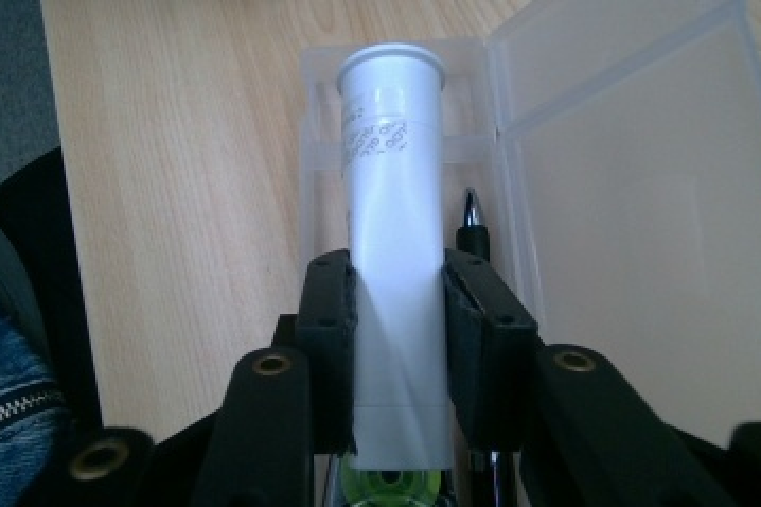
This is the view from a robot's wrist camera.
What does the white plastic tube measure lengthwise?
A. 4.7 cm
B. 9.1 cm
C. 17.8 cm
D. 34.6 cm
B. 9.1 cm
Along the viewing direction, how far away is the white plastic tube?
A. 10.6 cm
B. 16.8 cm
A. 10.6 cm
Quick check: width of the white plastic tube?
1.9 cm
